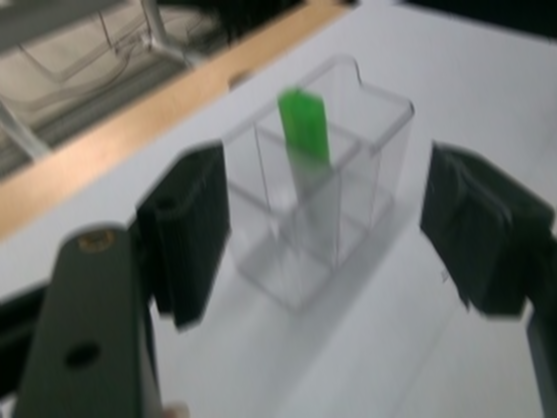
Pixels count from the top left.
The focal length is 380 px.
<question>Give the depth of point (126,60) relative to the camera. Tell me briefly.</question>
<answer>1.862 m from the camera.</answer>
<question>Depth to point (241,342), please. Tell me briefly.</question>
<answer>It's roughly 0.236 m from the lens.</answer>
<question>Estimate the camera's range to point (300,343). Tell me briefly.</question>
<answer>Maybe 0.232 m.</answer>
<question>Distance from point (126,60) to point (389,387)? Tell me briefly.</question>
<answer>2.008 m or so.</answer>
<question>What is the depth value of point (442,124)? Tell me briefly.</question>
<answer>I'd say 0.352 m.</answer>
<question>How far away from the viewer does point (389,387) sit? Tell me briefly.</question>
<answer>Roughly 0.210 m from the viewpoint.</answer>
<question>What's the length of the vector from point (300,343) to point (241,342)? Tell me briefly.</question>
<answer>Around 0.037 m, point to point.</answer>
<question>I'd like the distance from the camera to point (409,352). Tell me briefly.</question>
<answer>Roughly 0.221 m.</answer>
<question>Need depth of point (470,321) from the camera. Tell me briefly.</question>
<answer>Roughly 0.229 m.</answer>
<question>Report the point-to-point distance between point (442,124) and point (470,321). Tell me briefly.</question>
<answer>0.198 m or so.</answer>
